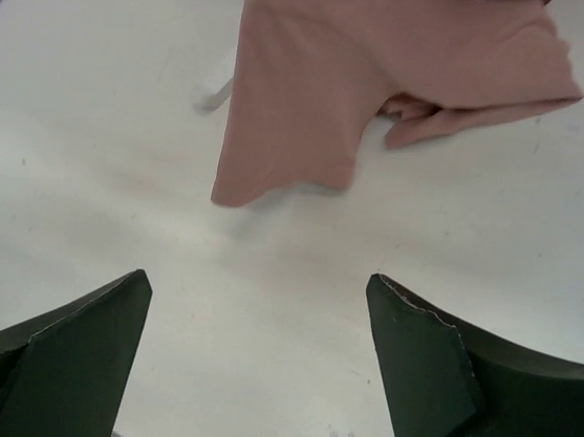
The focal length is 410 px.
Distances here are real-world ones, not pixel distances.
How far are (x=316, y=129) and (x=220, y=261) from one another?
16.9cm

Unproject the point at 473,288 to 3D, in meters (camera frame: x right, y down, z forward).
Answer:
(0.164, 0.064, 0.374)

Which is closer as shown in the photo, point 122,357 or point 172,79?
point 122,357

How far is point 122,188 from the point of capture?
48.8 centimetres

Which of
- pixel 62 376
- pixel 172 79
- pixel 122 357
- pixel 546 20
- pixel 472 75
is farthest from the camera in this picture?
pixel 172 79

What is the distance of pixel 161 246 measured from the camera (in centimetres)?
44.9

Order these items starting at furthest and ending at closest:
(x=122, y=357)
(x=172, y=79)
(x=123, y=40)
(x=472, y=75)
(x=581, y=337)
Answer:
(x=123, y=40) > (x=172, y=79) > (x=472, y=75) > (x=581, y=337) > (x=122, y=357)

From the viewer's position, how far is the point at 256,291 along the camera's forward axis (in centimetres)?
41.0

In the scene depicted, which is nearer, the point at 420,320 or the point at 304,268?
the point at 420,320

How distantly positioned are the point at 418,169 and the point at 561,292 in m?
0.17

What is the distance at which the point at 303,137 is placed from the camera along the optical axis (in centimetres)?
37.0

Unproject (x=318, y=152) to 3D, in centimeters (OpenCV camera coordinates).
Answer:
(2.4, -6.2, 38.9)

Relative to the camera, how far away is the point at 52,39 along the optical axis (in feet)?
2.01

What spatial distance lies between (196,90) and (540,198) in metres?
0.40

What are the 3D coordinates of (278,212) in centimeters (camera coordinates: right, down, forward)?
(-1.5, -0.6, 43.8)

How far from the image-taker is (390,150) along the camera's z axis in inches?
17.33

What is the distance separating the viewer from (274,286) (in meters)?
0.41

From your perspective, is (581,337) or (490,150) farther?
(490,150)

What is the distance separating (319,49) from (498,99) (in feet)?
0.70

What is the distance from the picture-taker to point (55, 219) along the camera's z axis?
0.49m

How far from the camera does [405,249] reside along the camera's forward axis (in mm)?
399

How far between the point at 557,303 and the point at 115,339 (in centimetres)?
37.1

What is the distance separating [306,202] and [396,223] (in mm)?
94
